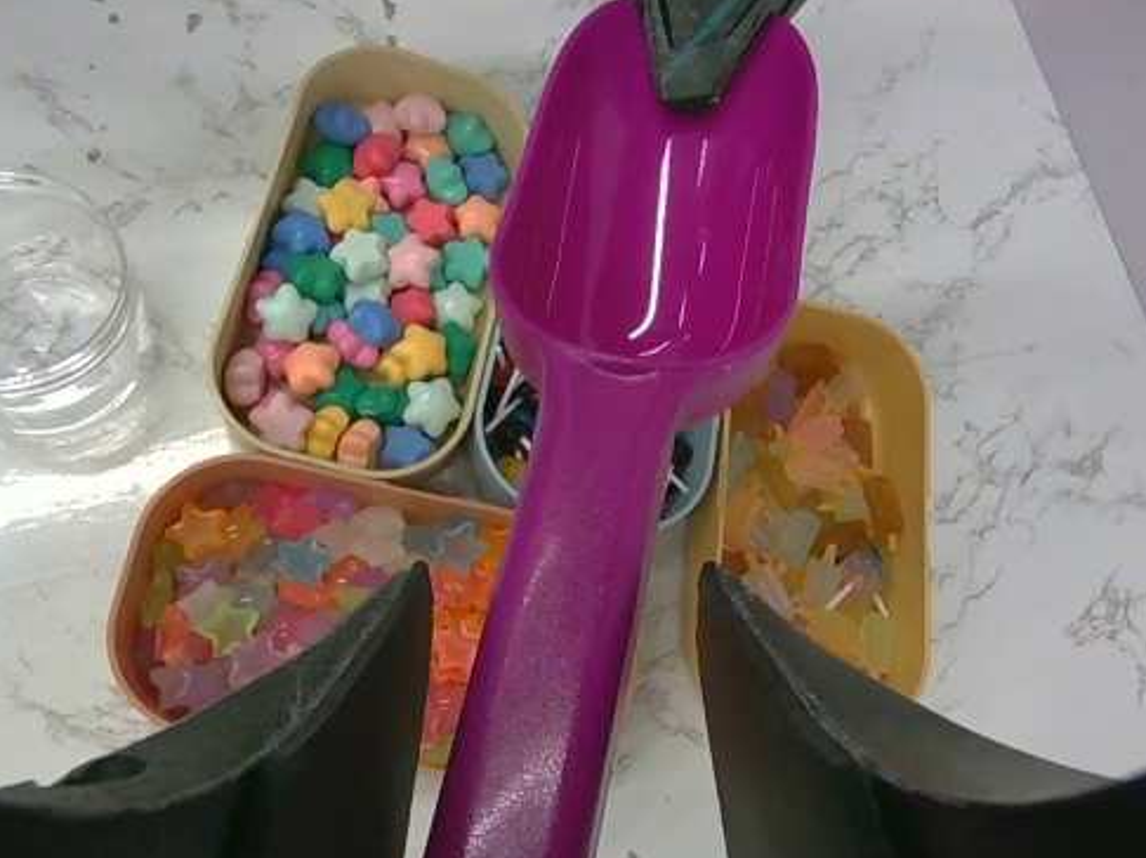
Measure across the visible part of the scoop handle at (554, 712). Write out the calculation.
True span ≈ 2.0 cm
Endpoints: (468, 695), (613, 724)
Apparent span = √((613 - 468)² + (724 - 695)²) = 148 px
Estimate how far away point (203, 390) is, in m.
0.383
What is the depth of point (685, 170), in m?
0.209
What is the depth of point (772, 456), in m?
0.429
